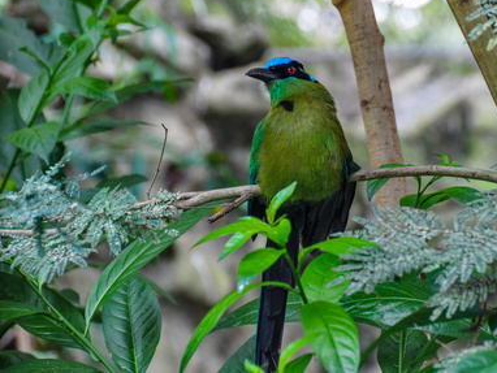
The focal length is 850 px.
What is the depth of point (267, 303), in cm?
111.1
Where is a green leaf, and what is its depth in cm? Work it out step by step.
Pixel: (137, 259)
Edge pixels: (86, 303), (202, 208)
Size in the image = sqrt((202 - 86)^2 + (303 - 208)^2) = 150 px
Real size: about 18.4 cm
Distance = focal length * real size / size in the image = 850 * 18.4 / 150 = 104.3 cm
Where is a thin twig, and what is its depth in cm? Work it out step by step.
Pixel: (159, 163)
Edge pixels: (150, 199), (167, 129)
Size in the image = sqrt((167 - 150)^2 + (199 - 129)^2) = 72 px
Real size: about 8.8 cm
Distance = focal length * real size / size in the image = 850 * 8.8 / 72 = 103.9 cm
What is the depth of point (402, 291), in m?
0.95
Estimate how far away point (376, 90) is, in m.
1.29
